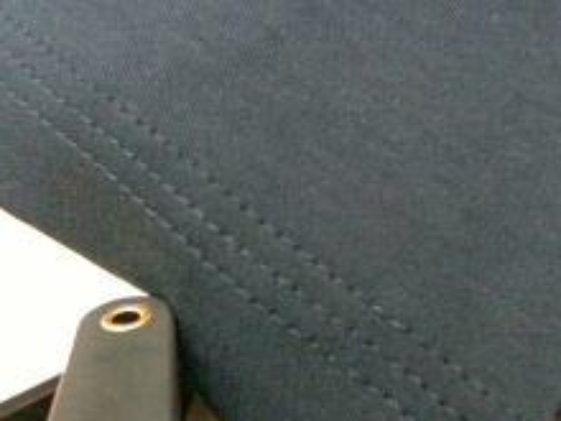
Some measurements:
Find the depth of the cloth @ column 365, row 174. (in centimeters) Digits only.
Answer: 8.9
Would you say the surface at column 381, row 256 sits under 5cm away from the camera? (Y/N)
Answer: N
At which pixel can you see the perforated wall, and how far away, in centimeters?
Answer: not found
Say the depth of the surface at column 133, row 187. (in centimeters) Digits only.
Answer: 9.3
